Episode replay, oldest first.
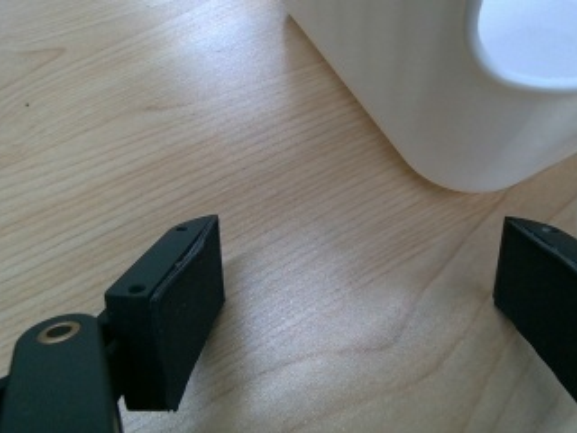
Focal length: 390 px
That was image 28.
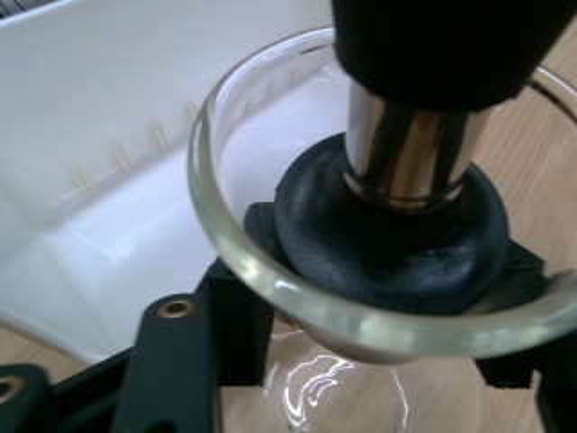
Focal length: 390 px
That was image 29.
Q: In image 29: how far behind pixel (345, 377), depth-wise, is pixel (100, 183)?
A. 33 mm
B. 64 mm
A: B
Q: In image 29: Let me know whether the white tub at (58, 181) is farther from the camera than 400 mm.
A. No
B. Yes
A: A
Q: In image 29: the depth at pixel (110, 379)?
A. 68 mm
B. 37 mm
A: A
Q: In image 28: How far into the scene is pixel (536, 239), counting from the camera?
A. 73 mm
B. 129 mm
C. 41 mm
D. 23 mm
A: A
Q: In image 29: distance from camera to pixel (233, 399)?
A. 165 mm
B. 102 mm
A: A
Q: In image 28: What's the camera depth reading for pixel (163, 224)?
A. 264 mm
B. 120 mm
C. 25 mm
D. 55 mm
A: B
